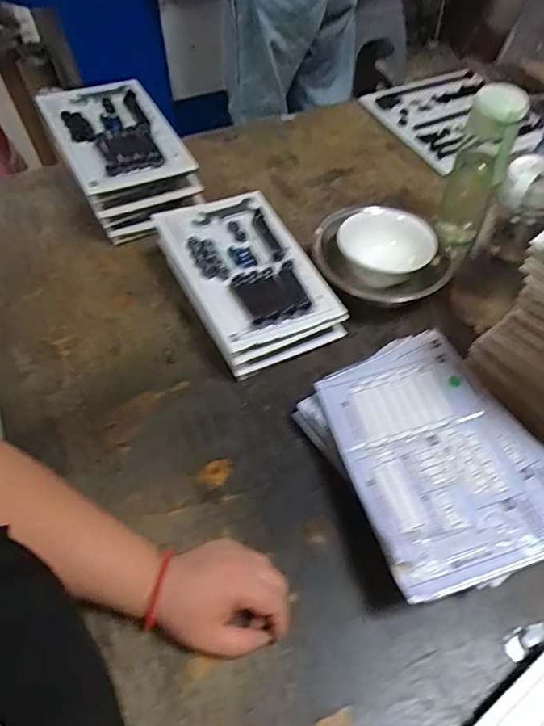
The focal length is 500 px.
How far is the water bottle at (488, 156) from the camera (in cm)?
68.7
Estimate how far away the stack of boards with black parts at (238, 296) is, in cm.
63.5
